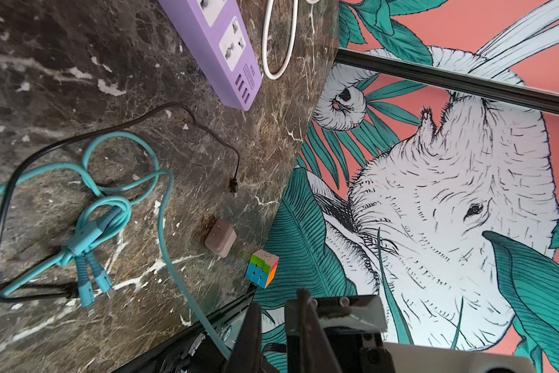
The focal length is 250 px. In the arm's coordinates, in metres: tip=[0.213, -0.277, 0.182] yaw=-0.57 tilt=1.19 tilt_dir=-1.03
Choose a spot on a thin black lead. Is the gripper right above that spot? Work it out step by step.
Thin black lead: pixel (0, 226)
Going straight down, the gripper lands at: (2, 170)
Offset right in the image ≈ -0.021 m
Offset up in the image ≈ -0.011 m
Image right, in the arm's axes = (cos(yaw), sin(yaw)) = (cos(-0.57), sin(-0.57)) = (0.842, -0.540)
Image up, in the arm's axes = (-sin(yaw), cos(yaw)) = (0.540, 0.842)
Move = offset right · image right + offset up · image up = -0.021 · (0.842, -0.540) + (-0.011) · (0.540, 0.842) = (-0.024, 0.002) m
Goal = tip + move = (0.213, -0.277) + (-0.024, 0.002) = (0.189, -0.275) m
Length of the move = √((-0.024)² + 0.002²) = 0.024 m
Lined up (within 0.02 m)? 0.024 ≥ 0.02, so no
